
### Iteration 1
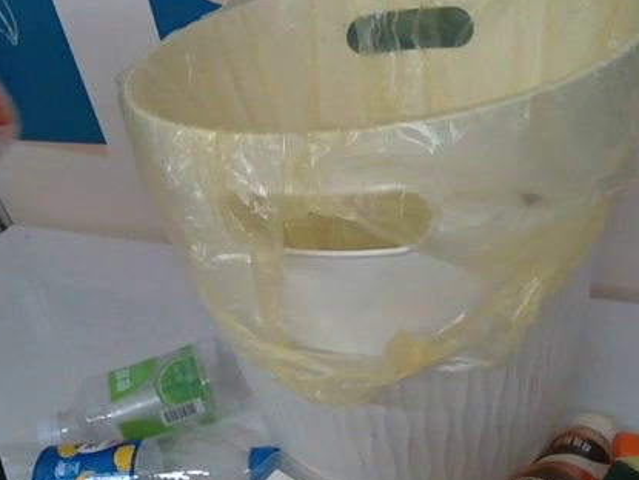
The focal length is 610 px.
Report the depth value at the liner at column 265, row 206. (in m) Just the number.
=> 0.232
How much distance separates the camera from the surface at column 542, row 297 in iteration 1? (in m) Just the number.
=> 0.241

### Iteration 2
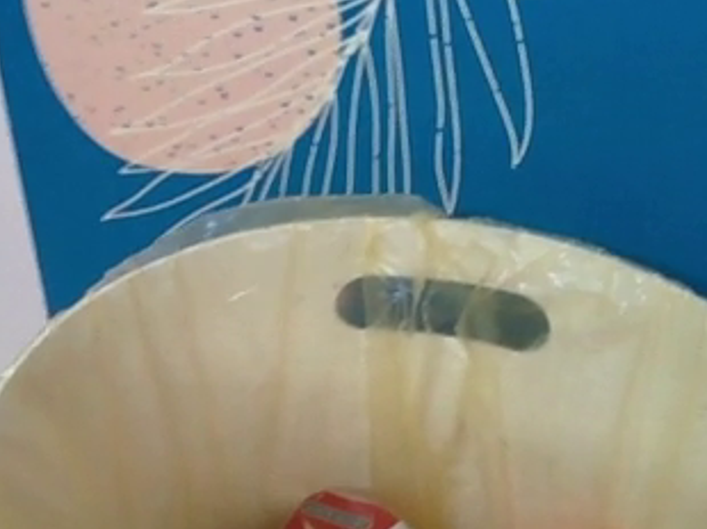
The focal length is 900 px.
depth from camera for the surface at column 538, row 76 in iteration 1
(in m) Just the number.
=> 0.400
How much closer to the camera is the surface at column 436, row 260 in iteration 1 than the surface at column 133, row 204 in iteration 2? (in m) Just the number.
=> 0.251
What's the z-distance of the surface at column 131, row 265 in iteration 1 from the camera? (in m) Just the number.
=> 0.716
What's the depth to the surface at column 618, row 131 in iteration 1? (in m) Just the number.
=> 0.253
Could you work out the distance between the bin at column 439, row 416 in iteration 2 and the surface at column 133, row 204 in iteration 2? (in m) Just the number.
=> 0.208
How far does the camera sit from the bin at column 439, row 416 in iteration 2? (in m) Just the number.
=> 0.414
